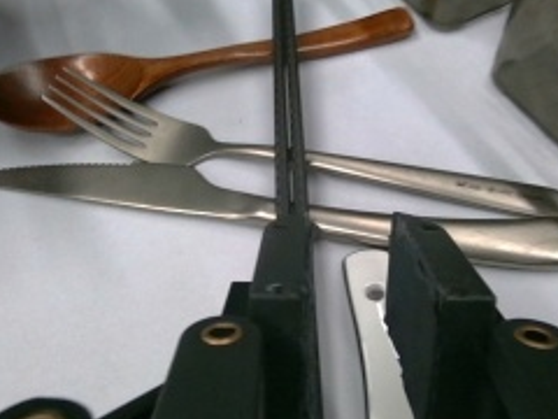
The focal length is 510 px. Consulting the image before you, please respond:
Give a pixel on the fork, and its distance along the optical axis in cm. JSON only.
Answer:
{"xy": [156, 138], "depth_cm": 20.3}

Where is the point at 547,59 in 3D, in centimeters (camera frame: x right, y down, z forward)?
(9.2, -5.1, 16.9)

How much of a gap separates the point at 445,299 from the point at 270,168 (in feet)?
0.423

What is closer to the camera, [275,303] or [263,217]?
[275,303]

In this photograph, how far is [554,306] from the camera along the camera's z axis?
0.152 m

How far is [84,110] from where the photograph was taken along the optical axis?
0.202 m

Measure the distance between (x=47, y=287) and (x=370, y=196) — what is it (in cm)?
11.7

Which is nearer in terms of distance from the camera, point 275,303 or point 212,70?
point 275,303

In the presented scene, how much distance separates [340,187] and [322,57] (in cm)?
7.0

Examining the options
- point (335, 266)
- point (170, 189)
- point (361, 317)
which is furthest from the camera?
point (170, 189)

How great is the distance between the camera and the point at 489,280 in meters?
0.158

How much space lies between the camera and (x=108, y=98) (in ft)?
0.676

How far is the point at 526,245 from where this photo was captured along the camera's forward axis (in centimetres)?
15.7

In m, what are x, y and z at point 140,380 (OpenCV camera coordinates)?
(-0.042, 0.053, 0.155)

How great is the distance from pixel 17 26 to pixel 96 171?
11.3 cm

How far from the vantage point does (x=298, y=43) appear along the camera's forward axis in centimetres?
21.9

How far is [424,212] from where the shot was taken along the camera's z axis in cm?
17.4

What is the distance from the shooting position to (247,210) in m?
0.179
